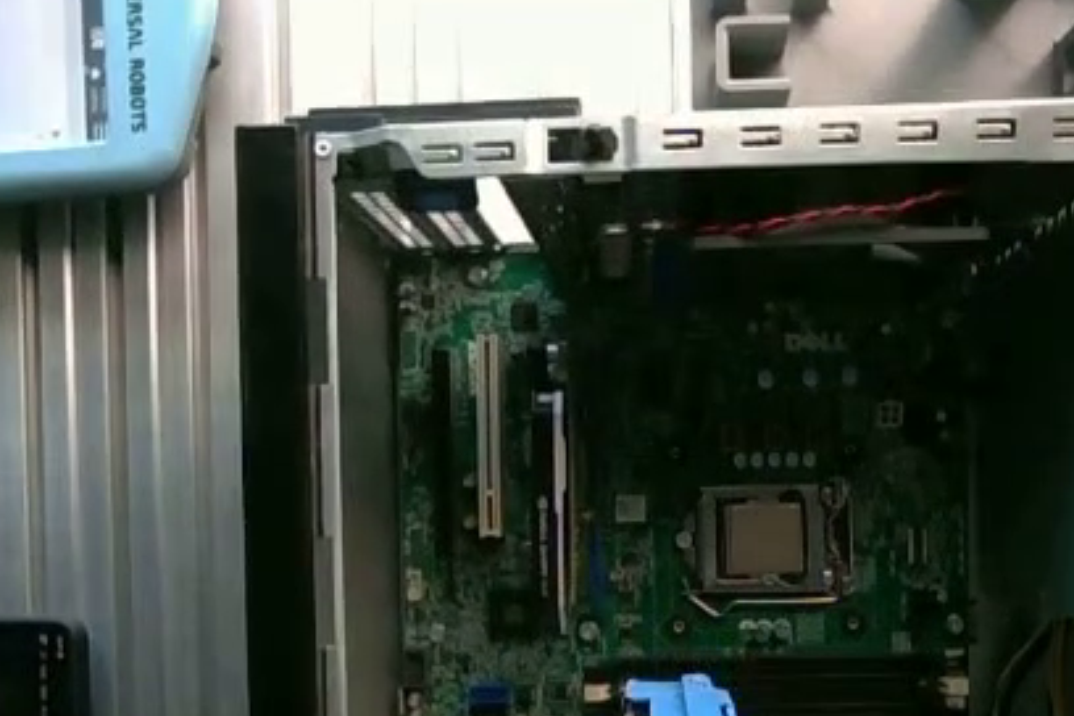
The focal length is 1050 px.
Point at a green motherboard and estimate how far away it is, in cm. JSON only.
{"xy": [693, 467], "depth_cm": 44.7}
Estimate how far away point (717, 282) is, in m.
0.444
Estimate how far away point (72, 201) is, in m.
0.474
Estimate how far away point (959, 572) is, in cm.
44.4
